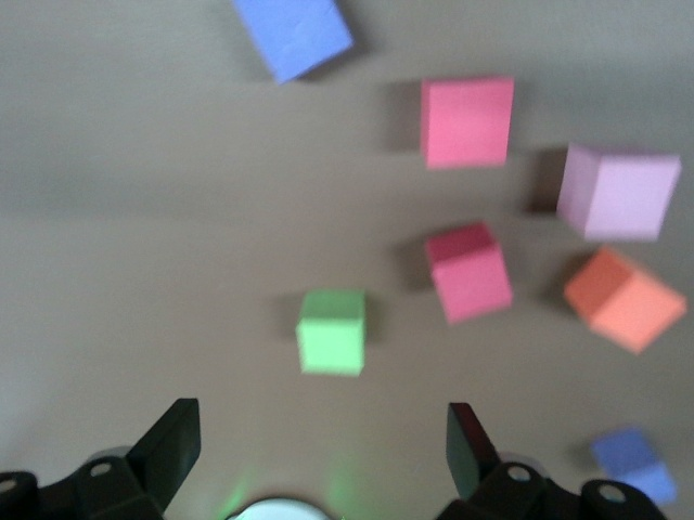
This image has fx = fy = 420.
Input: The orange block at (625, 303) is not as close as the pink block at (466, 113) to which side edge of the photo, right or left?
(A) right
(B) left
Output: B
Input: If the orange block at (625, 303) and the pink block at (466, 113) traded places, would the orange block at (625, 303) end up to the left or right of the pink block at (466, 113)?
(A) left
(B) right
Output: A
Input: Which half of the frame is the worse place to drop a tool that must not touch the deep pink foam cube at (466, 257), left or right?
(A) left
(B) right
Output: B
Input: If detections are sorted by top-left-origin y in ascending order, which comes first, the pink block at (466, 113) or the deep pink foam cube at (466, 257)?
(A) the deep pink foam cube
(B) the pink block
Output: B
